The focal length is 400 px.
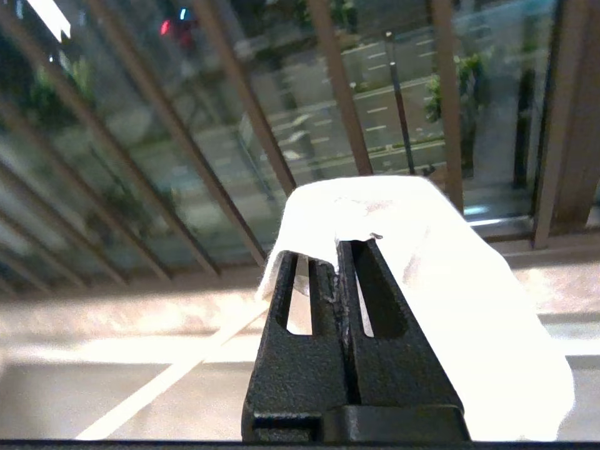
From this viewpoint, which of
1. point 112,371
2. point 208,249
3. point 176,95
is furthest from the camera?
point 112,371

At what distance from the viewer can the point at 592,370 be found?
83.4 centimetres

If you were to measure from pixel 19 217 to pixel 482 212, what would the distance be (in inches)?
38.47

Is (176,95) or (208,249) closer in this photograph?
(176,95)

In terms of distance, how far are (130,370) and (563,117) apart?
1247 mm

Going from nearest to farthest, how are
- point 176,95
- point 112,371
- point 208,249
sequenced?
point 176,95 < point 208,249 < point 112,371

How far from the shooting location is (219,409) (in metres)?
1.063

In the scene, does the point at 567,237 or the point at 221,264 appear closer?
the point at 567,237

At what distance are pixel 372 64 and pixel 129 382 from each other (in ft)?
3.709

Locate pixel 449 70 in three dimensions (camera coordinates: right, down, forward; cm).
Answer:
(19.0, -19.7, 51.8)

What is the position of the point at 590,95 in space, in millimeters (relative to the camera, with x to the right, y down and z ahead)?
(364, -161, 508)

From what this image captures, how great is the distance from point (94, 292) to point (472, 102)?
0.997 meters

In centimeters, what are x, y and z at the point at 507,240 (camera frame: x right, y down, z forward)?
(36.5, 2.8, 71.6)

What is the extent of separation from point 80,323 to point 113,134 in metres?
0.643

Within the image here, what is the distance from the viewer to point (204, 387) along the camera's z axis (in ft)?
3.680

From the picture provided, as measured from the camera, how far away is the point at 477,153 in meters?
0.630

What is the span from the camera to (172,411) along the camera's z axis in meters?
1.105

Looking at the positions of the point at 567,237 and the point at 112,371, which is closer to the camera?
the point at 567,237

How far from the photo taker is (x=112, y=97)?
2.034ft

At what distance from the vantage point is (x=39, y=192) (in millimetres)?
819

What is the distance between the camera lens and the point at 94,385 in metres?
1.235

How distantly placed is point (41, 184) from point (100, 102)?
0.289m

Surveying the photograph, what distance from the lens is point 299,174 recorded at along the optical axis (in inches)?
27.65
